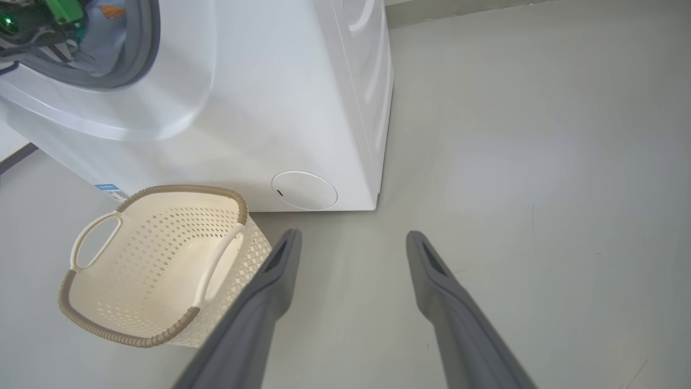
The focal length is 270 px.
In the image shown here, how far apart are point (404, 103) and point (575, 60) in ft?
1.256

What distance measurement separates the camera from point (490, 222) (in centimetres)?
41.0

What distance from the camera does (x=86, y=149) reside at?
0.441 m

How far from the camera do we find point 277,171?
0.410 metres

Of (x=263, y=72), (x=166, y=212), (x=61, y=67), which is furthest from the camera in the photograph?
(x=166, y=212)

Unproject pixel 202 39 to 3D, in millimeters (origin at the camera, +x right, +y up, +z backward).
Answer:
(-145, 153, -265)

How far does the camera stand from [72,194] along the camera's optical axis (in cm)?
87.3

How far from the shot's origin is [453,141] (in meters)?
0.528

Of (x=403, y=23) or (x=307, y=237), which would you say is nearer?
(x=307, y=237)

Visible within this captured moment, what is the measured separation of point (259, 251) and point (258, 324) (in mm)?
370

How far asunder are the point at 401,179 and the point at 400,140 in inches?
4.28

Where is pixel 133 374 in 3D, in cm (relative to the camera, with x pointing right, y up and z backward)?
(-36.6, -31.9, -43.5)

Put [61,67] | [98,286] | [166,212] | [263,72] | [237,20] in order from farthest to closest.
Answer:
[166,212], [98,286], [61,67], [263,72], [237,20]

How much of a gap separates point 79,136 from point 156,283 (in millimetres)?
299

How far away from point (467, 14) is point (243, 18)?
83.7 centimetres

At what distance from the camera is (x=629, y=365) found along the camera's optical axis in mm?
266

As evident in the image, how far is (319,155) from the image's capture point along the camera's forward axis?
36.4 cm

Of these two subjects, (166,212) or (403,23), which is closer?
(166,212)

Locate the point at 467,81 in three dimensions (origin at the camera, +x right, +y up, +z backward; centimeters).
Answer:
(29.0, 25.8, -62.4)

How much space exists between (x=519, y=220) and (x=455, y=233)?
9.6 cm

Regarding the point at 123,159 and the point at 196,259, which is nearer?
the point at 123,159

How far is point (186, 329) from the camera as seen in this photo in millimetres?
286

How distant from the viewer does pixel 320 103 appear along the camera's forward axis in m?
0.291
